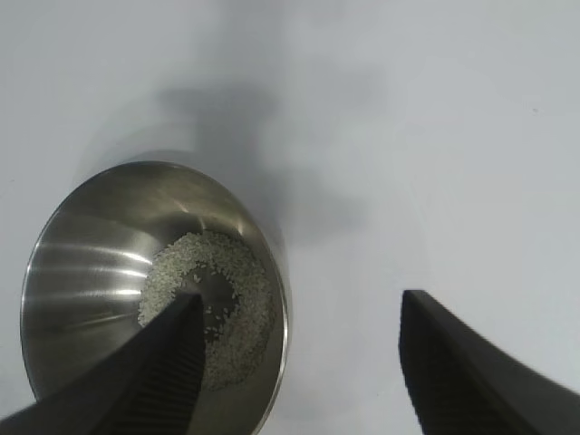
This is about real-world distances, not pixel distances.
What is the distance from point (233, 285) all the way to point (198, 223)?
41mm

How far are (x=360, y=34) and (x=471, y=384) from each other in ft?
0.728

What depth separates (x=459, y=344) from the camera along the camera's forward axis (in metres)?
0.089

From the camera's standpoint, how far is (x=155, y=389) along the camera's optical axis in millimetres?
85

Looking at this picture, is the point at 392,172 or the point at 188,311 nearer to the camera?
the point at 188,311

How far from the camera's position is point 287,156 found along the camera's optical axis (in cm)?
26.4

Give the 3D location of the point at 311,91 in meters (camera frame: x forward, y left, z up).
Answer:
(0.265, -0.010, 0.066)

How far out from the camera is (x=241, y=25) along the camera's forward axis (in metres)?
0.283

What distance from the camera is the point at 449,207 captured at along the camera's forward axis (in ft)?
0.776

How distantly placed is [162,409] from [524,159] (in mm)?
207

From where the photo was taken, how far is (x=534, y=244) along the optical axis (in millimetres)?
224

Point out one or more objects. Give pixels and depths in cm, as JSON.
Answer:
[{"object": "rice", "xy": [227, 318], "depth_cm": 25.8}]

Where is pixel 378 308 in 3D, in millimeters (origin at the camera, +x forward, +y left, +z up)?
(240, -44, -52)

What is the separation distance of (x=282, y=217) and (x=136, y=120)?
0.116 meters

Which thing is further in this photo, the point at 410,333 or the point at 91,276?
the point at 91,276

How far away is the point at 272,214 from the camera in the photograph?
0.858 feet

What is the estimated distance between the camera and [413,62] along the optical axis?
0.822ft
